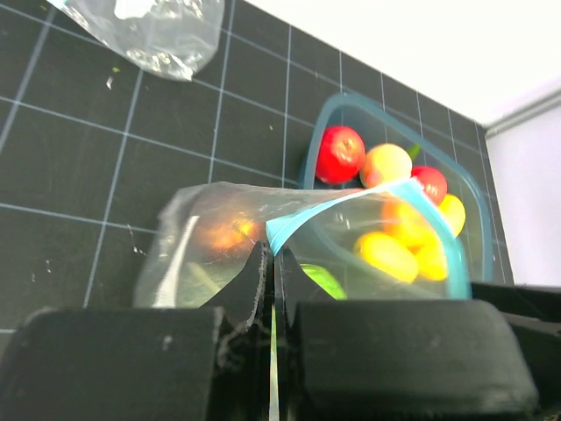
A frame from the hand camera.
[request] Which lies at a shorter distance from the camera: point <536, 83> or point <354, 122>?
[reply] point <354, 122>
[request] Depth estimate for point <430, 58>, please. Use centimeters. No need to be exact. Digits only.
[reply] 68
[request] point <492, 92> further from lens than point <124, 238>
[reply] Yes.
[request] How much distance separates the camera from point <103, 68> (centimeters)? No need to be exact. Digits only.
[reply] 40
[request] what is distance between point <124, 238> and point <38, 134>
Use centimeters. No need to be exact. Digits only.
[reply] 13
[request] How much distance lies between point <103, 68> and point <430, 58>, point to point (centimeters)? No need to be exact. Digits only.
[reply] 59
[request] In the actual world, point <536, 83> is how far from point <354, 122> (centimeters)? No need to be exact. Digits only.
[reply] 53
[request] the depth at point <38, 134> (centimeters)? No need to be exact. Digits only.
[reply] 34
